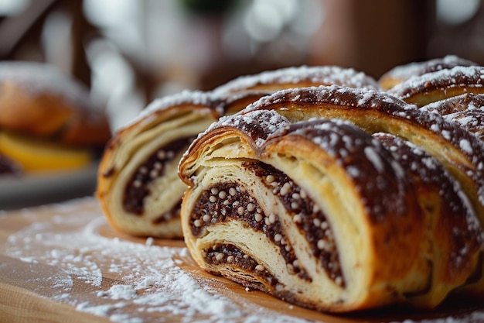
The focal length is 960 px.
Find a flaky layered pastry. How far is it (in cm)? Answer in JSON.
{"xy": [171, 134], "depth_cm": 43.7}
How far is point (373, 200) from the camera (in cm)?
31.9
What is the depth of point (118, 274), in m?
0.38
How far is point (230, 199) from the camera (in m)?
0.37
